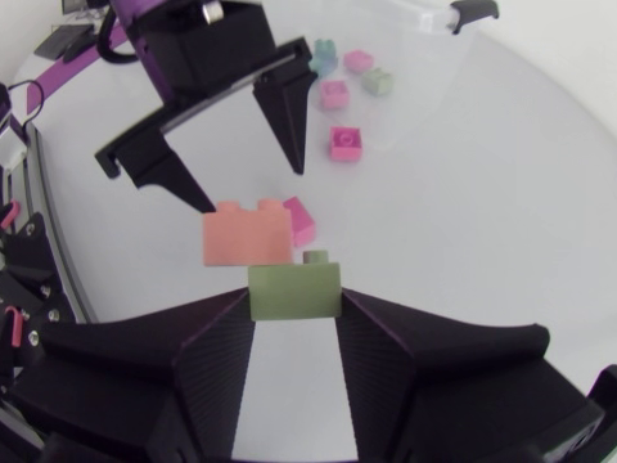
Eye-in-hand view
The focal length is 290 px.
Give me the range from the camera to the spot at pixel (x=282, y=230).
4.1 in.
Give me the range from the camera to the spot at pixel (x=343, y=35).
8.1 in.
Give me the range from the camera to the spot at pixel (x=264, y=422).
7.6 in.
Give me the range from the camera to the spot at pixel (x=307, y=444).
7.3 in.
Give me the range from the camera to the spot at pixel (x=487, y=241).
10.2 in.
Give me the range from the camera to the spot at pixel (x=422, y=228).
10.5 in.
